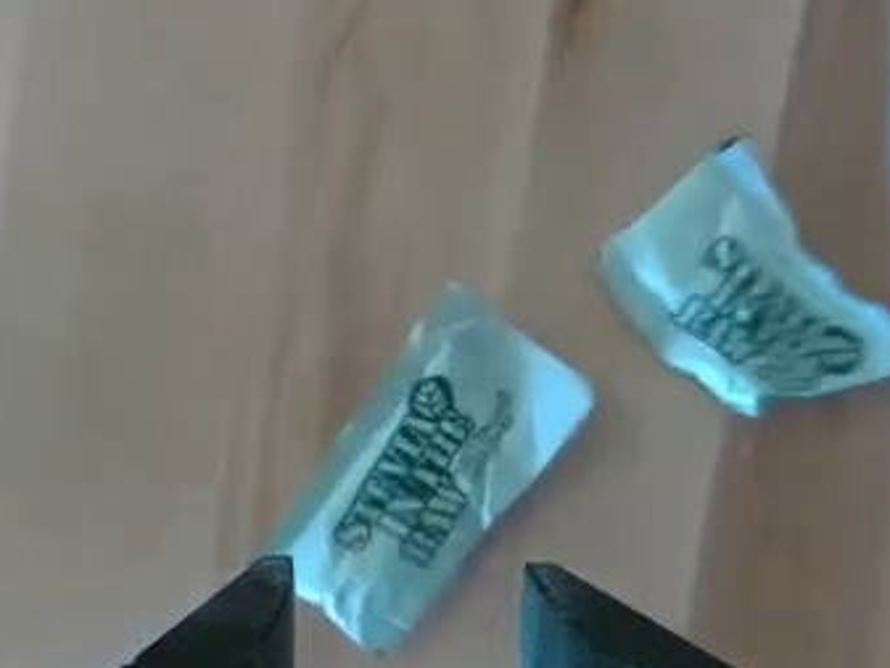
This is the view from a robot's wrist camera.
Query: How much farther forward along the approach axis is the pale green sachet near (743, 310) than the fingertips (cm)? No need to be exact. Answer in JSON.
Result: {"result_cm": 5}
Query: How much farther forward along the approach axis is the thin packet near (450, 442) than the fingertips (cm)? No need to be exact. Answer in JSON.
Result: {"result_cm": 4}
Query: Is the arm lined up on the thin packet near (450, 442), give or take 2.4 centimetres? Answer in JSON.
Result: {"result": true}
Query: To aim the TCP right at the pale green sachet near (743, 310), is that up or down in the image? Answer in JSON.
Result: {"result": "up"}
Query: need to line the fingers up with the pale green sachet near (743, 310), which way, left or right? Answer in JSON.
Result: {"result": "right"}
